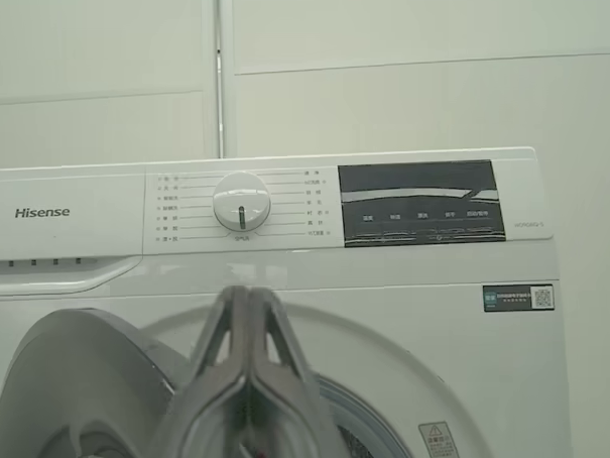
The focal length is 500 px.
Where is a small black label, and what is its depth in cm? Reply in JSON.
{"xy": [508, 298], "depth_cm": 41.4}
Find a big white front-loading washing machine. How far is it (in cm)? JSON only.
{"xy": [396, 242], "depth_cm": 42.2}
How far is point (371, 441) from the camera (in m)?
0.412
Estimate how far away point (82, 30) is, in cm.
97.0
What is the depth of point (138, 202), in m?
0.433
